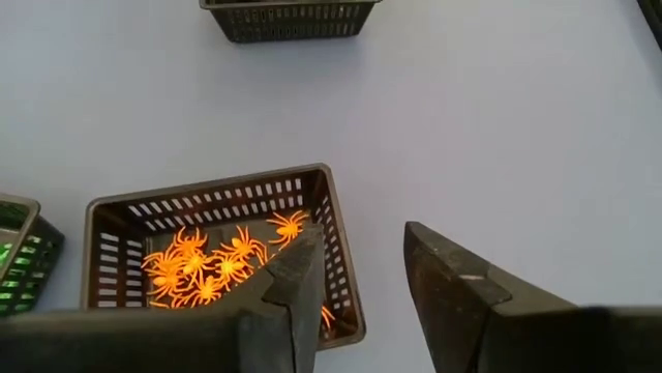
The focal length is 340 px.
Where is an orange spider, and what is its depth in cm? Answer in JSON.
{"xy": [246, 247], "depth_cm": 24.7}
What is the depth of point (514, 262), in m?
0.264
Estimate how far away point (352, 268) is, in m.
0.201
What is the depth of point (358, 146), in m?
0.292
